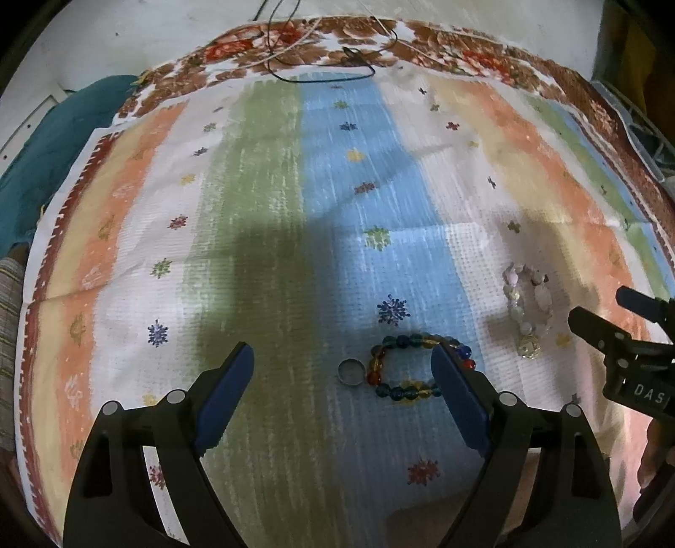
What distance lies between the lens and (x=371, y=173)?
9.34 inches

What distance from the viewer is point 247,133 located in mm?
276

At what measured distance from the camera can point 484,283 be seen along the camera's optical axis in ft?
0.601

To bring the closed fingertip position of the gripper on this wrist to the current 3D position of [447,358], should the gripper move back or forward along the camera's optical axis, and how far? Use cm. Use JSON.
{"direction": "back", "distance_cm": 3.4}

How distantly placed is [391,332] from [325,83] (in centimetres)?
40.3

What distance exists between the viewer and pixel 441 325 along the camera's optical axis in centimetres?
17.1

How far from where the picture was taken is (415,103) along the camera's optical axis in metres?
0.307

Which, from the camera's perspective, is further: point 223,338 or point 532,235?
point 532,235

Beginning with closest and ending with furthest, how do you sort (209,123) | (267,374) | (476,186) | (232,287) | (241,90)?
(267,374), (232,287), (476,186), (209,123), (241,90)

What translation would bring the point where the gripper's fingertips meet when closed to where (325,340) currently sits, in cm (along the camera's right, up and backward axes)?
(-1.1, -0.7, -3.9)

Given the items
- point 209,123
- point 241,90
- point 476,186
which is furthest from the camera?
point 241,90

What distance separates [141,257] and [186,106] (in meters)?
0.345

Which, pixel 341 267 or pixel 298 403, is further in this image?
pixel 341 267

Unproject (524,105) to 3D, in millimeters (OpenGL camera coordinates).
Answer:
(394, 374, -361)

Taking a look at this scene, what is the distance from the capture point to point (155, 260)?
19.5 centimetres

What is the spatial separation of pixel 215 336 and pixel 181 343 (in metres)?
0.031

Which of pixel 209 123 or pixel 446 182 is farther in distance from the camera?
pixel 209 123

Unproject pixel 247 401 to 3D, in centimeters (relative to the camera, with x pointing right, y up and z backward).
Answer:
(-6.2, -8.0, -14.8)

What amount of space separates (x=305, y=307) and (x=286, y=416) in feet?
0.250

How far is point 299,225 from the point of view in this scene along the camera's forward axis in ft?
0.694

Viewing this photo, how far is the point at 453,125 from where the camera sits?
0.282 metres

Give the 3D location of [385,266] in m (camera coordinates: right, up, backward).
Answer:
(0.032, 0.008, -0.192)

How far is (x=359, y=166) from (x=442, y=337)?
7.02 inches

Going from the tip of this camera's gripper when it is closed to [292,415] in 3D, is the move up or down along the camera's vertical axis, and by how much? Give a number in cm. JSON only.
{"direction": "down", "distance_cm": 5.2}

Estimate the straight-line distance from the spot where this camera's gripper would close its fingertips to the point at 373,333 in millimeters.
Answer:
47

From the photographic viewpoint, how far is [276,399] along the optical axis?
150mm

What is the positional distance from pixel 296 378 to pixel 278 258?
9.2 centimetres
